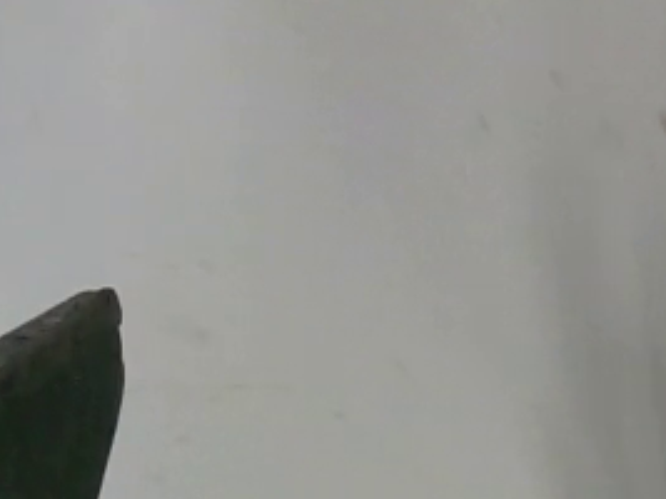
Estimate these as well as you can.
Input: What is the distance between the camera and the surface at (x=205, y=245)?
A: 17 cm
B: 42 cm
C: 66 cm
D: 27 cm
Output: B: 42 cm
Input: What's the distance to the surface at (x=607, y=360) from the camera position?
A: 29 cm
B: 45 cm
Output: B: 45 cm
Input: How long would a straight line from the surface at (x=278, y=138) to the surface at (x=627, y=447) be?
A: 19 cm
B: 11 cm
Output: A: 19 cm
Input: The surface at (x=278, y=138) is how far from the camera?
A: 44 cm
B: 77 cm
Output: A: 44 cm
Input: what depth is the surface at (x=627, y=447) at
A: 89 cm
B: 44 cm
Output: B: 44 cm
